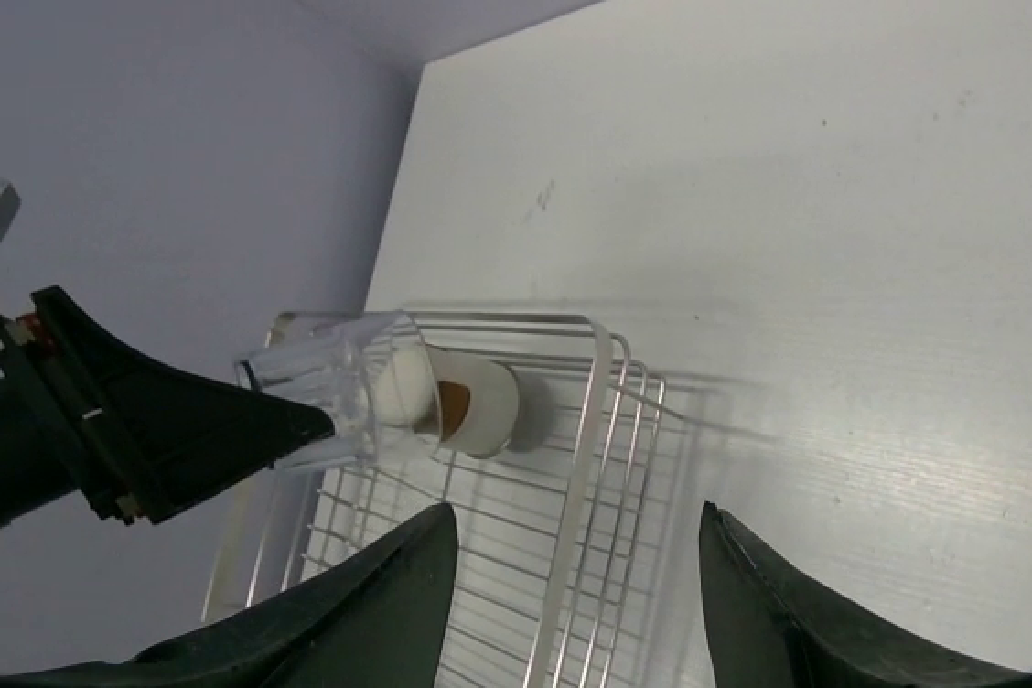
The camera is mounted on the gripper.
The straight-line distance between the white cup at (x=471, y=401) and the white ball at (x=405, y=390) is 4.5 cm.
